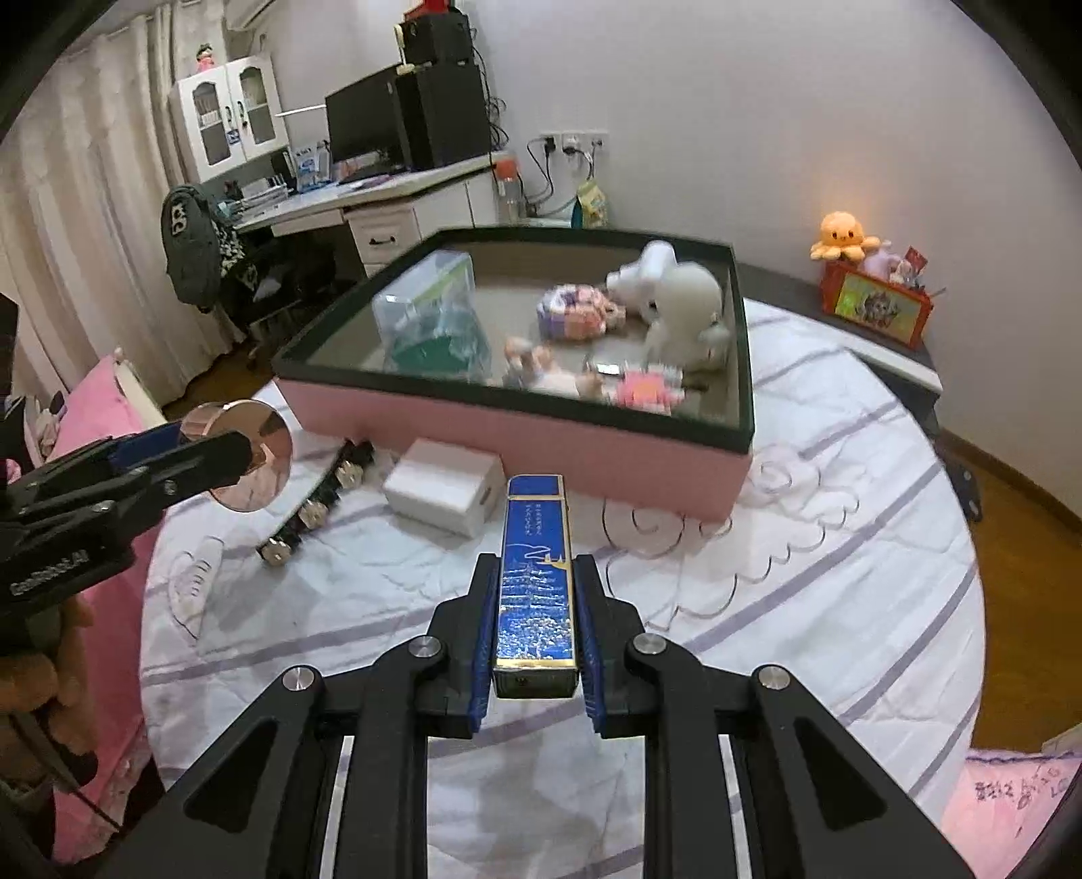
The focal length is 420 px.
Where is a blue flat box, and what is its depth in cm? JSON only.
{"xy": [536, 582], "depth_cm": 9.6}
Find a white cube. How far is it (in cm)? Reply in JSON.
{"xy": [443, 492], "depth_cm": 18.9}
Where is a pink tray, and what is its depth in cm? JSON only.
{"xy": [514, 440], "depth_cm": 19.1}
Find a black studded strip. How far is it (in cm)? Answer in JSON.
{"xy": [315, 509], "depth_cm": 20.1}
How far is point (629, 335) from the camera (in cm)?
28.5
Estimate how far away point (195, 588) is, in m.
0.177
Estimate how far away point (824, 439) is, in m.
0.204
